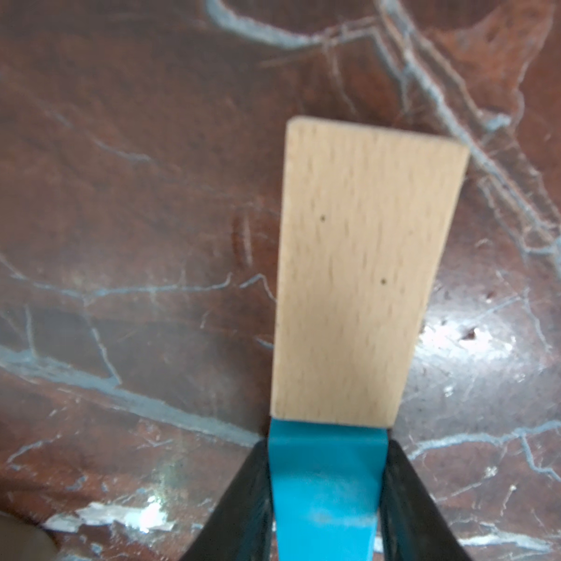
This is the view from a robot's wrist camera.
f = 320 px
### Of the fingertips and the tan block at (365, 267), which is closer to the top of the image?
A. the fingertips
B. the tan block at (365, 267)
B

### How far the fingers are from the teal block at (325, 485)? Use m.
0.012m

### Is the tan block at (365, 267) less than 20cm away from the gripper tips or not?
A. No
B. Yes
B

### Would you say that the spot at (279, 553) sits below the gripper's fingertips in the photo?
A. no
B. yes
B

